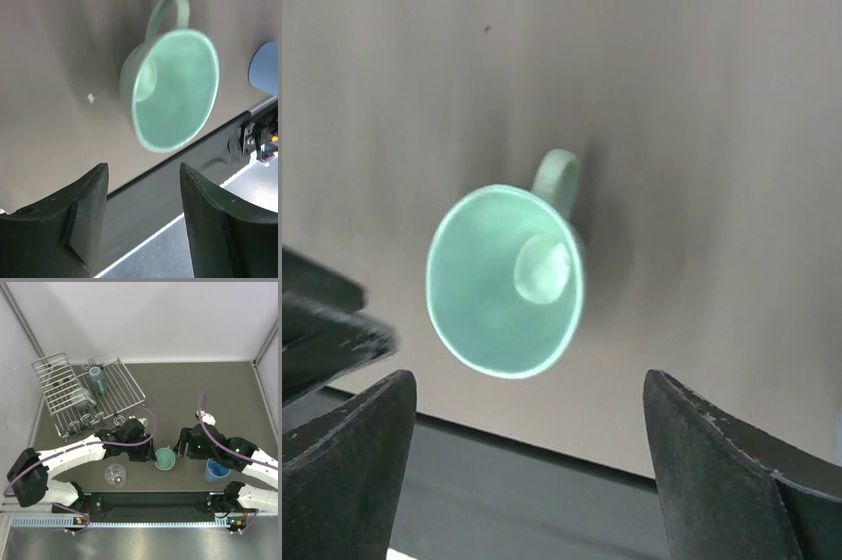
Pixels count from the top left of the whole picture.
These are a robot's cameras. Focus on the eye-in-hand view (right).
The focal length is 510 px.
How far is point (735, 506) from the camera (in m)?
0.081
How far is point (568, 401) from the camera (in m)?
0.316
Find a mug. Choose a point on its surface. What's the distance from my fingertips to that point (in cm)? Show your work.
Where the fingertips would meet: at (528, 380), depth ≈ 14.9 cm
Mug: at (505, 282), depth ≈ 30.2 cm
Forward = object depth − fingertip depth = 30.2 − 14.9 = 15.3 cm
Right of the fingertips ≈ -1.7 cm
Down from the fingertips ≈ -3.8 cm
Distance = √(forward² + right² + down²) = √(15.3² + (-1.7)² + (-3.8)²) = 15.9 cm
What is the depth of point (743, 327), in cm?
26.4
